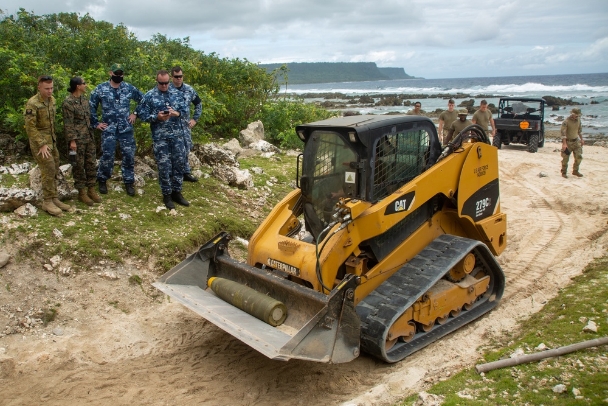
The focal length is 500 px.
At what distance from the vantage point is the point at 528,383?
359 cm

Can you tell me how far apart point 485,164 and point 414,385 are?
9.67 ft

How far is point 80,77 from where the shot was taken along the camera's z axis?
6.57 meters

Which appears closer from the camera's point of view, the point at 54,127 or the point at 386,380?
the point at 386,380

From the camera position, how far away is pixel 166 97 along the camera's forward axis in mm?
6938

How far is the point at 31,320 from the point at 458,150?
4816mm

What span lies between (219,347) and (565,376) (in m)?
3.11

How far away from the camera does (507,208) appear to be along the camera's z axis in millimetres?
9398

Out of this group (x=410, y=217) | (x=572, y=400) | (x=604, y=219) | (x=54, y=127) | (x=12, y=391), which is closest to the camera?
(x=572, y=400)

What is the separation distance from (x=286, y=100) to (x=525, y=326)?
10.6 meters

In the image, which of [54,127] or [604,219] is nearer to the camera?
[54,127]

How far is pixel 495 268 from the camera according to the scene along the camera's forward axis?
5.59m

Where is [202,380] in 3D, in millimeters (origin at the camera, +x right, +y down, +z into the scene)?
(-905, 1581, 4426)

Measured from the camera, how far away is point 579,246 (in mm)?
7082

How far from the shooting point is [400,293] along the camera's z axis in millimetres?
4570

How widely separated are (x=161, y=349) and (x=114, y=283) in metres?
1.20

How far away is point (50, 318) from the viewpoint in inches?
201

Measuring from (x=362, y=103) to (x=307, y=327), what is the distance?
51.2 metres

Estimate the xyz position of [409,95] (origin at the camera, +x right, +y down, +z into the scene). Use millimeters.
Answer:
(14059, -14261, 66000)

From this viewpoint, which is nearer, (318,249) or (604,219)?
(318,249)

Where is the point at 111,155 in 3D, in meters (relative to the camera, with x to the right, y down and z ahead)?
(-2.67, -0.66, 6.86)

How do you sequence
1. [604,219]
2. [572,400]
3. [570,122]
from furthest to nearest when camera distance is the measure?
[570,122]
[604,219]
[572,400]

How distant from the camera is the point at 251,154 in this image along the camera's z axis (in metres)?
10.8
